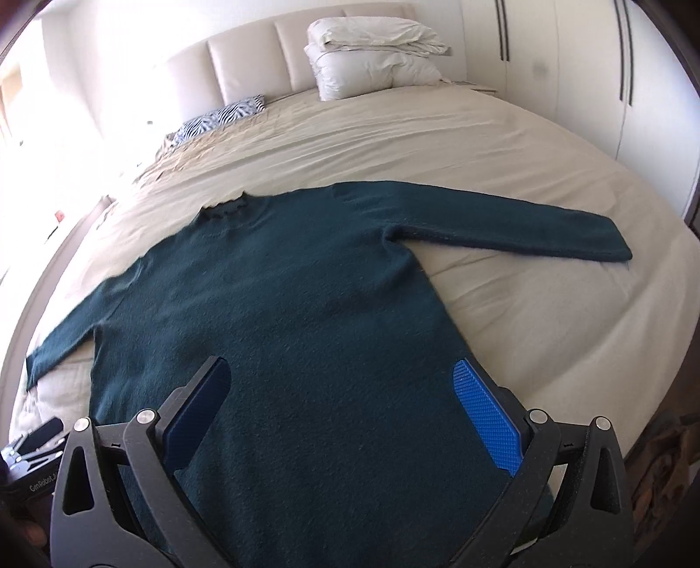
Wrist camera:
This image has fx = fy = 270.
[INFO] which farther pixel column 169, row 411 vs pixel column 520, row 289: pixel column 520, row 289
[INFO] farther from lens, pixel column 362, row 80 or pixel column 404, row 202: pixel column 362, row 80
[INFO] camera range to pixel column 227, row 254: 38.9 centimeters
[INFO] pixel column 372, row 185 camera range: 44.3 centimeters
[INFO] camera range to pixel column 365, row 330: 25.1 centimeters
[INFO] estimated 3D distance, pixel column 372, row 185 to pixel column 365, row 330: 28.7 centimeters
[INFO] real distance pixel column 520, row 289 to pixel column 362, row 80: 123.4 centimeters
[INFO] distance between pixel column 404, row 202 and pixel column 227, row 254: 28.2 centimeters
